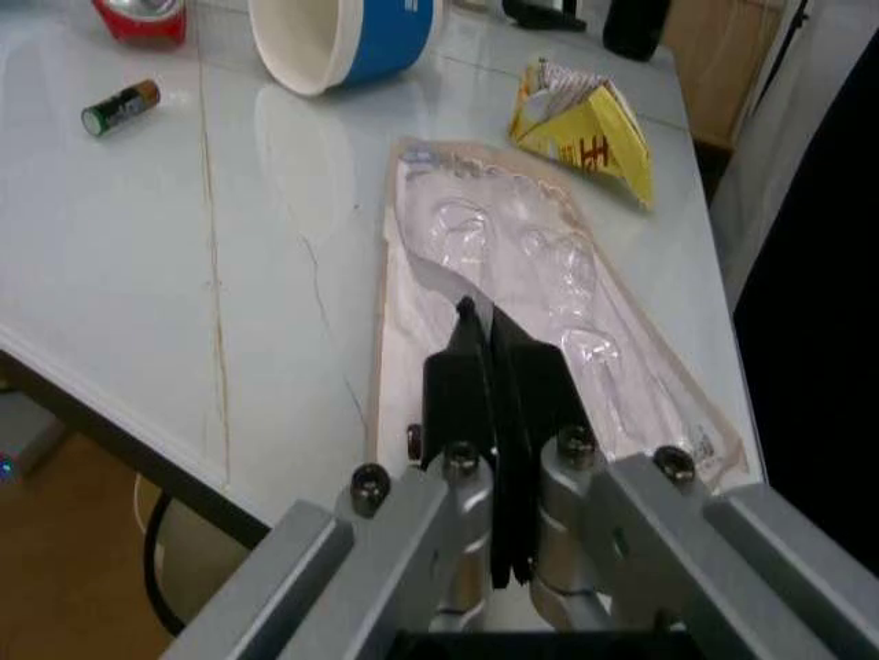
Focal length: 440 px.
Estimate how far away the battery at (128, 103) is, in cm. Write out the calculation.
True size ≈ 3.9 cm
Edges: (83, 127), (158, 89)
Size in the image = sqrt((158 - 83)^2 + (127 - 89)^2) = 84 px
Distance = focal length * true size / size in the image = 440 * 3.9 / 84 = 20.4 cm
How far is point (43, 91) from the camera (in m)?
0.230
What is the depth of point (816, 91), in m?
1.277
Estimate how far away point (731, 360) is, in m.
0.190
